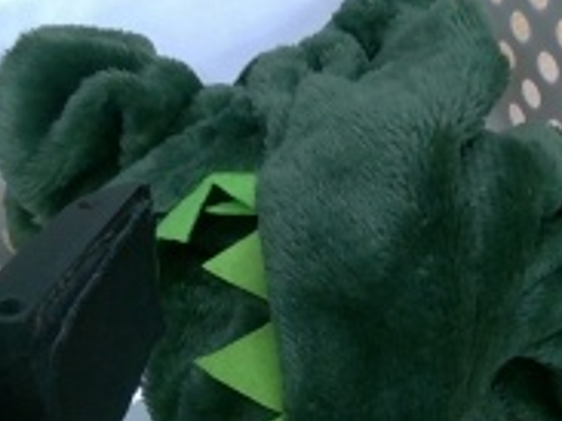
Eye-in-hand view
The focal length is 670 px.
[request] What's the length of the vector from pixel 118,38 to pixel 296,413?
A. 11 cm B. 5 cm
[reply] A
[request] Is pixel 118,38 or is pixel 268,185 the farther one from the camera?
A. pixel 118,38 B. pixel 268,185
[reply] A
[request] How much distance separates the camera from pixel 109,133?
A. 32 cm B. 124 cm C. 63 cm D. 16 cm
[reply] D
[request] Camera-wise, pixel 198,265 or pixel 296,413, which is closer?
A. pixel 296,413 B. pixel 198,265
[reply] A
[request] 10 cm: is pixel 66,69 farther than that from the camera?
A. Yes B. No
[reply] A
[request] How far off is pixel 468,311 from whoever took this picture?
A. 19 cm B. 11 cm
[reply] B
